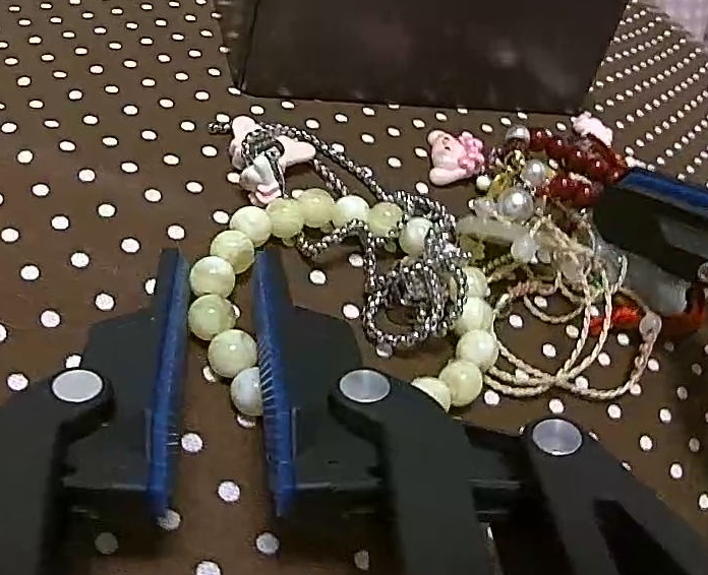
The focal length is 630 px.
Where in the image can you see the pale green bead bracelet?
(299, 218)

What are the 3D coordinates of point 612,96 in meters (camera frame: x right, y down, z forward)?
(0.121, -0.078, 0.260)

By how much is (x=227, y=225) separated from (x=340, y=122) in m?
0.060

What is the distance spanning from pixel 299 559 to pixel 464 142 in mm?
129

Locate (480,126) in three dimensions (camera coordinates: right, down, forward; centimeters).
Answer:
(4.4, -5.3, 20.8)

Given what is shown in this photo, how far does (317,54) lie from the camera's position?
0.178 m

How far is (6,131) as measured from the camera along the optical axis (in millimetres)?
141

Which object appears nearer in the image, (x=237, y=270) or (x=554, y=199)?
(x=237, y=270)

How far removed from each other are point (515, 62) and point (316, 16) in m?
0.077

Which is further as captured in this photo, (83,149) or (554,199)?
(554,199)

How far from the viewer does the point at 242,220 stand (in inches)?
5.59

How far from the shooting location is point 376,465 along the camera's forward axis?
76mm

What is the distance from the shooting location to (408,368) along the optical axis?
0.447ft

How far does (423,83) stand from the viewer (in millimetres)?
199

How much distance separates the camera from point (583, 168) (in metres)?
0.190

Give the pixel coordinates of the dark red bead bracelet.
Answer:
(572, 164)

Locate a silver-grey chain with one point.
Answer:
(406, 284)

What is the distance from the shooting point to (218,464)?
0.357 feet

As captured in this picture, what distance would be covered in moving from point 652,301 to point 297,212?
105mm

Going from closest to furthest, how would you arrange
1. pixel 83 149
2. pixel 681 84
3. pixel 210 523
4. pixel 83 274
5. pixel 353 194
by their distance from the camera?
pixel 210 523 → pixel 83 274 → pixel 83 149 → pixel 353 194 → pixel 681 84
